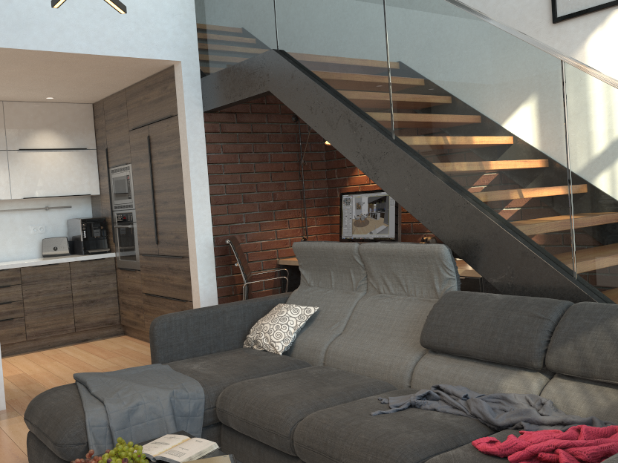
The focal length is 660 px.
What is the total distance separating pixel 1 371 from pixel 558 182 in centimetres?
366

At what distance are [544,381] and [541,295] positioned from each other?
1.62ft

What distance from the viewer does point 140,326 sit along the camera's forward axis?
6296 millimetres

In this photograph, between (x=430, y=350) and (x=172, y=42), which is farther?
(x=172, y=42)

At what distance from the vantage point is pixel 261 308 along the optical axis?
159 inches

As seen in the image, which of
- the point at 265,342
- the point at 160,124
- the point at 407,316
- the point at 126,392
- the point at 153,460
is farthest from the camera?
the point at 160,124

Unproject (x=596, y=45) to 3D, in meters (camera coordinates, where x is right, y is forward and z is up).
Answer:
(1.69, 3.84, 1.09)

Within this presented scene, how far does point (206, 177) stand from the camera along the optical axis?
208 inches

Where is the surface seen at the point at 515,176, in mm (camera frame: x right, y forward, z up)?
(949, 3012, 254)

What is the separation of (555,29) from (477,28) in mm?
1213

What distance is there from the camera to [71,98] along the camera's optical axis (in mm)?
6446

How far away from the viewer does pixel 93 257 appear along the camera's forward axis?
21.5ft

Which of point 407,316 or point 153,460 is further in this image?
point 407,316

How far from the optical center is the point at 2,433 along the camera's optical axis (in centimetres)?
390

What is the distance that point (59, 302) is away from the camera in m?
6.36

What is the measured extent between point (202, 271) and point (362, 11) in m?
2.47

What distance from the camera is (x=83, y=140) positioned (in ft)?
22.2

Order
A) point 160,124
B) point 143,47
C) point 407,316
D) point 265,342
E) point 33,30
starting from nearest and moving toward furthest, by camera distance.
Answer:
point 407,316
point 265,342
point 33,30
point 143,47
point 160,124

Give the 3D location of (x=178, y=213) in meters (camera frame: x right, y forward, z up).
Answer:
(-1.07, 5.42, 0.15)

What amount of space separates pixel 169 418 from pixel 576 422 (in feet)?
5.50

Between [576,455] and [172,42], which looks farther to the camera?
[172,42]

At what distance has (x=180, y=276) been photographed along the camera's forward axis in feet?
18.0

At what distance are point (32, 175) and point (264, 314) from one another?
3.59 metres
